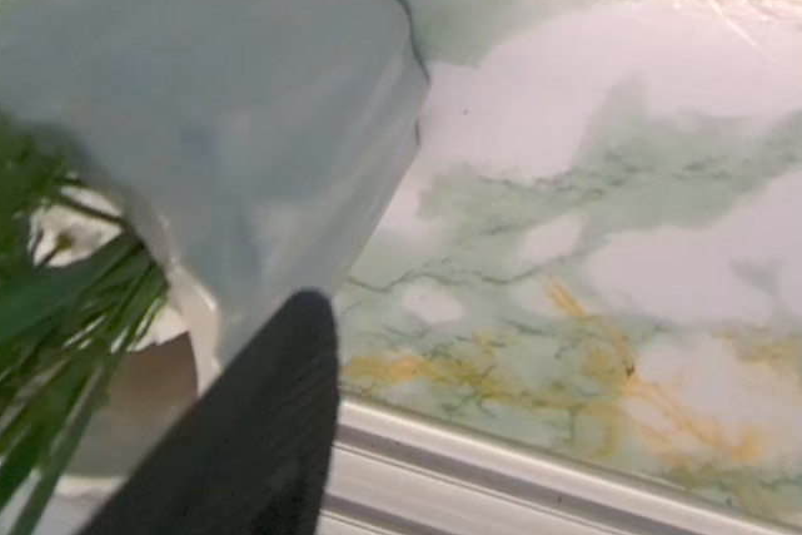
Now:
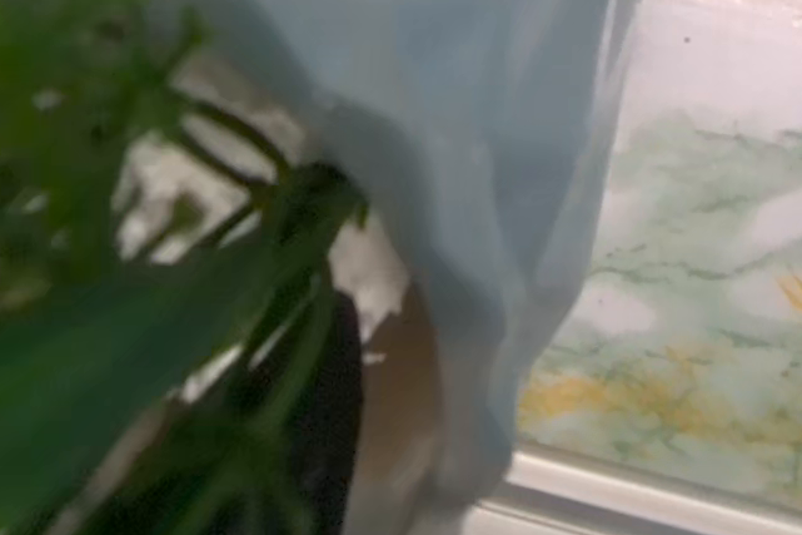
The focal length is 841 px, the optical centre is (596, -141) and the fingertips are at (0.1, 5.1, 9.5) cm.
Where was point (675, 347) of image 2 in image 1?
[478, 334]
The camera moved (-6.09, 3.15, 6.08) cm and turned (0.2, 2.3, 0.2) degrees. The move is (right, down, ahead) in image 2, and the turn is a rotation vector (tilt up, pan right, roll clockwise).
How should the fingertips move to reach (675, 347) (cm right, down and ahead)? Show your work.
In image 1: (478, 334)
Lens distortion: small
With the camera's turn undone = (478, 334) rotated by (-0.2, -2.3, -0.2) degrees = (445, 341)
Disparity in x = 445 - 675 = -230 px
Pixels from centre = 445 - 596 = -151 px
Depth = (focal length * move right - pixels from centre * move ahead) / disparity = (841 * (-6.09) - (-151) * 6.08) / (-230) = (-5121.69 - (-918.08)) / (-230) = -4203.61 / (-230) = 18.3 cm
Right of the camera: about 1.7 cm
Down from the camera: about 9.9 cm
Offset = (right, down, depth) - fingertips = (1.7, 9.9, 18.3) - (0.1, 5.1, 9.5) = (1.6, 4.8, 8.8) cm
Is that point where the fingertips would close? no
